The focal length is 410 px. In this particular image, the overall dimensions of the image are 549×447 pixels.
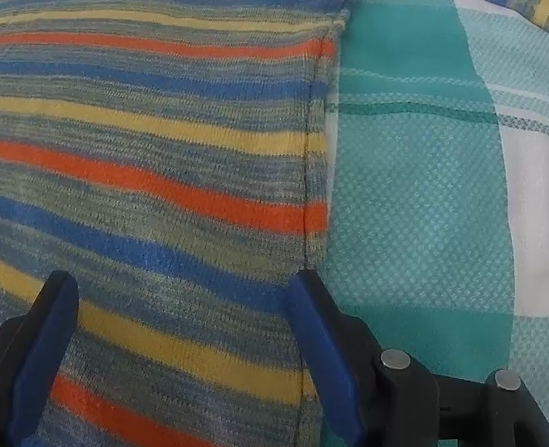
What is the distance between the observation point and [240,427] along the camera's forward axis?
101 mm

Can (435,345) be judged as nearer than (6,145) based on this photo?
Yes

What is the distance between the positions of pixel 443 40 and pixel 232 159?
5.21 inches

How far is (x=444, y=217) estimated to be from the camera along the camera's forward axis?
13.3 cm

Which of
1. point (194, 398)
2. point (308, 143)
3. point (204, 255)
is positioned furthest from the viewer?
point (308, 143)

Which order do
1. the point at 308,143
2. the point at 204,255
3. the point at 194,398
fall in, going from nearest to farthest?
the point at 194,398, the point at 204,255, the point at 308,143

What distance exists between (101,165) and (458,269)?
12.9 centimetres

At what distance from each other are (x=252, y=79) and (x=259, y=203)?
0.06 m

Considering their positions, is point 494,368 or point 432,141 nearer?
point 494,368

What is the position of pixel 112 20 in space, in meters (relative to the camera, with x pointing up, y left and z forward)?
(0.111, 0.085, 0.191)

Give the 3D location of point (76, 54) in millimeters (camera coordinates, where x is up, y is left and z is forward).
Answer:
(84, 96, 174)

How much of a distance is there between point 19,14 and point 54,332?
0.753 feet

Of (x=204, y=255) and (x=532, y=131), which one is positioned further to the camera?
(x=532, y=131)

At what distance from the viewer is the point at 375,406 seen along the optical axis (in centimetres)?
7.2

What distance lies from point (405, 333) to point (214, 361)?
0.183 ft

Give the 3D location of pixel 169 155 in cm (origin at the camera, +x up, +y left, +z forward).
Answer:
(2.4, 3.7, 14.1)

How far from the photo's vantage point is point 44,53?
0.574 feet

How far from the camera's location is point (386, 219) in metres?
0.13

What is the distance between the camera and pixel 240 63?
168 millimetres

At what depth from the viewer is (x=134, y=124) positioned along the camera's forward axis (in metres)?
0.15

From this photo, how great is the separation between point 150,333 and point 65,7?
0.683 feet

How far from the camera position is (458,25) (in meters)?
0.19

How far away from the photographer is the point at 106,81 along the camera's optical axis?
162mm
